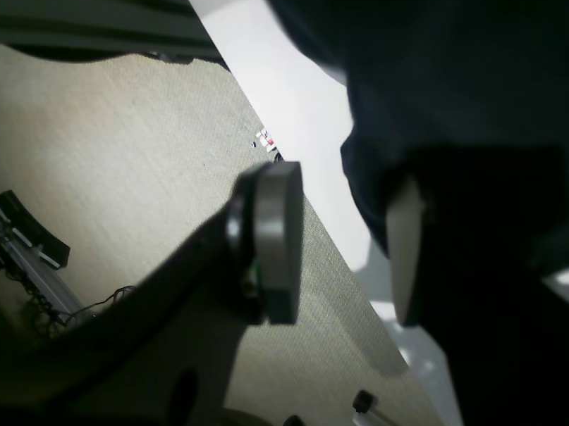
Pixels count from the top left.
the depth at pixel x=33, y=279 (m)? Reply in plain English.
The estimated depth of pixel x=33, y=279 from the camera is 1.63 meters.
the depth at pixel x=7, y=245 (m)? Reply in plain English.
The estimated depth of pixel x=7, y=245 from the camera is 1.64 meters.
the depth at pixel x=337, y=105 (m)? Reply in plain English.
The estimated depth of pixel x=337, y=105 from the camera is 0.25 meters.
the depth at pixel x=49, y=273 (m)? Reply in plain English.
The estimated depth of pixel x=49, y=273 from the camera is 1.64 meters.
